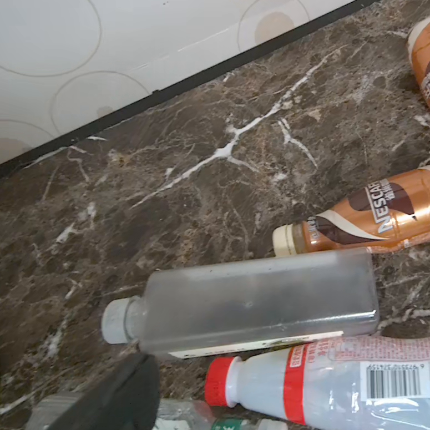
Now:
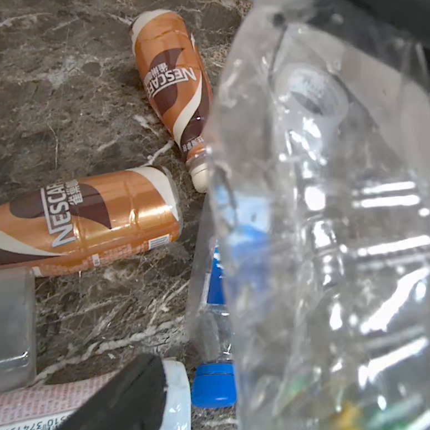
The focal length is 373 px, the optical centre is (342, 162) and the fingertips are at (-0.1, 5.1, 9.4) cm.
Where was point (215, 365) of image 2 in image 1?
out of view
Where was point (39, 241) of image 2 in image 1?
[369, 227]
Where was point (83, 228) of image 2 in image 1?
[397, 218]
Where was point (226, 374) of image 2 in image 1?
out of view
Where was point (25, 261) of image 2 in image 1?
[363, 242]
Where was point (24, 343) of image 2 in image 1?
[369, 303]
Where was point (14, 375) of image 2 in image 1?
[367, 326]
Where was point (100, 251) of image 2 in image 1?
[409, 236]
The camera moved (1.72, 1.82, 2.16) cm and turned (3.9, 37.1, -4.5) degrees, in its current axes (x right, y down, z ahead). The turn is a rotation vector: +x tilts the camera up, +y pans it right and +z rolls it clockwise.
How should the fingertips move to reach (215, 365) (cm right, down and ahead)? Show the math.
Same point in image 1: out of view, so can't triangulate
Depth by eye ≈ 25.1 cm
Right of the camera ≈ -8.6 cm
Down from the camera ≈ 12.8 cm
From the fingertips = (right, down, depth) − fingertips = (-8.6, 12.8, 25.1) − (-0.1, 5.1, 9.4) = (-8.5, 7.7, 15.7) cm
Between the fingers? no
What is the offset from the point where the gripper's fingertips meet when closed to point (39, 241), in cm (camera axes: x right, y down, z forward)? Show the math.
Same point in image 1: (369, 227)
Lens distortion: small
Corrected for the turn = (369, 227) rotated by (-3.9, -37.1, 4.5) degrees = (90, 261)
Shift in x = 90 − 39 = 51 px
Pixels from centre = 90 − 342 = -252 px
Depth = (focal length × move right − pixels from centre × move ahead) / shift = (373 × 1.72 − (-252) × 2.16) / 51 = (641.56 − (-544.32)) / 51 = 1185.88 / 51 = 23.3 cm
Right of the camera ≈ -19.0 cm
Down from the camera ≈ 4.6 cm
From the fingertips = (right, down, depth) − fingertips = (-19.0, 4.6, 23.3) − (-0.1, 5.1, 9.4) = (-18.9, -0.5, 13.9) cm
Between the fingers? no
